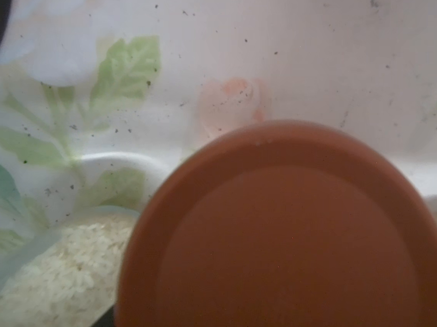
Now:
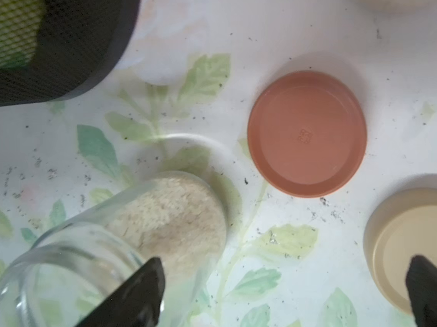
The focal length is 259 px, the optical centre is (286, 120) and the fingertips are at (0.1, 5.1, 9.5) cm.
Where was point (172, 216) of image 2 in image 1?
[97, 277]
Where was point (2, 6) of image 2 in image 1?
out of view
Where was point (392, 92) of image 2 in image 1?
[393, 85]
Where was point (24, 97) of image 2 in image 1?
out of view
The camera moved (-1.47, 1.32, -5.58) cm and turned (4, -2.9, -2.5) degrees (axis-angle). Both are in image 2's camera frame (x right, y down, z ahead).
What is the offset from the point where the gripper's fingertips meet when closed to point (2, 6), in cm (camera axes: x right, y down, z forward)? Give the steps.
Match in image 1: out of view, so can't triangulate
Depth ≈ 14.9 cm
Right of the camera ≈ -16.3 cm
Down from the camera ≈ -6.2 cm
Offset = (right, down, depth) − fingertips = (-16.3, -6.2, 14.9) − (0.1, 5.1, 9.5) = (-16.4, -11.3, 5.4) cm
Would closing now pinch that exact spot? no
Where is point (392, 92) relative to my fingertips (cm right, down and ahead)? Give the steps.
Match in image 1: (393, 85)
Lens distortion: small
Corrected for the turn = (393, 85) rotated by (-4, 2.9, 2.5) degrees = (409, 108)
Disparity in x = 409 − 392 = 17 px
Pixels from centre = 409 − 286 = 123 px
Depth = (focal length × move right − pixels from centre × move ahead) ÷ disparity = (259 × (-1.47) − 123 × (-5.58)) ÷ 17 = (-380.73 − (-686.34)) ÷ 17 = 305.61 ÷ 17 = 18.0 cm
Right of the camera ≈ 7.4 cm
Down from the camera ≈ -1.8 cm
Offset = (right, down, depth) − fingertips = (7.4, -1.8, 18.0) − (0.1, 5.1, 9.5) = (7.3, -6.9, 8.5) cm
Would closing now pinch that exact spot? no
